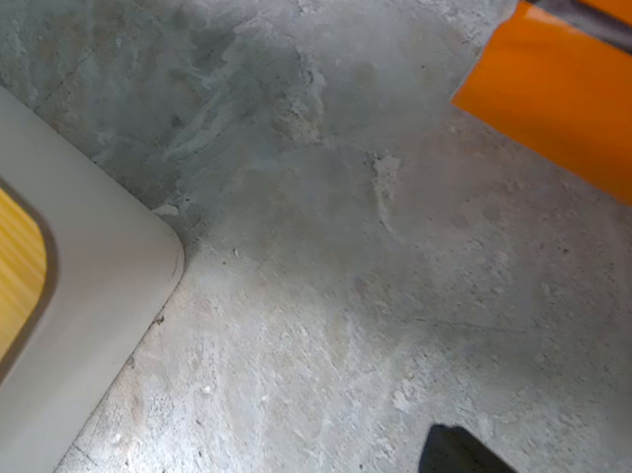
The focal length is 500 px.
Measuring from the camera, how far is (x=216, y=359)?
184 millimetres

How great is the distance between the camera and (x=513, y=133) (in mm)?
169

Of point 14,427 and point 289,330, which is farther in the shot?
point 289,330

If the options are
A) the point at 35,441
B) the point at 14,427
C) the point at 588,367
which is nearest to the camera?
the point at 14,427

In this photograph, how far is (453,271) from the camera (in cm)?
18.0

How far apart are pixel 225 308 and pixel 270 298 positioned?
16 mm

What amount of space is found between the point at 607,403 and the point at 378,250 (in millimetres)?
71

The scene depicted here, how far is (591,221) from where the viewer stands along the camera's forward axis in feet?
0.586

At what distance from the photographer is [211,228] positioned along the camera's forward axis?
7.21 inches

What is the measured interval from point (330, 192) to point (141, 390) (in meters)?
0.096

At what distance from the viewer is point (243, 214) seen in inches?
7.19

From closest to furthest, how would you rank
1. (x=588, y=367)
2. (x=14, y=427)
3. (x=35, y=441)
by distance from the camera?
1. (x=14, y=427)
2. (x=35, y=441)
3. (x=588, y=367)

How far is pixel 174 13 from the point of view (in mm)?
183

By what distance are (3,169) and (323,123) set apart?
0.109 m

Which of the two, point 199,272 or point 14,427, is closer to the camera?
point 14,427

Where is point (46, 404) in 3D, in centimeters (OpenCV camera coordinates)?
(-7.5, 4.5, 13.3)

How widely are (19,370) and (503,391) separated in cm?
14.0

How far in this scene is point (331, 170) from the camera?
181 millimetres

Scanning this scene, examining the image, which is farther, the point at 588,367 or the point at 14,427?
the point at 588,367

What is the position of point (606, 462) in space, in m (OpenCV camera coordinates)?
(0.077, 0.057, 0.179)

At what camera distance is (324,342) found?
18.2 centimetres

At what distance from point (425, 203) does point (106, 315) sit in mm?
107

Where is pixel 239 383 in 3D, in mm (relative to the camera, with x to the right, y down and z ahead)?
(-28, 48, 183)
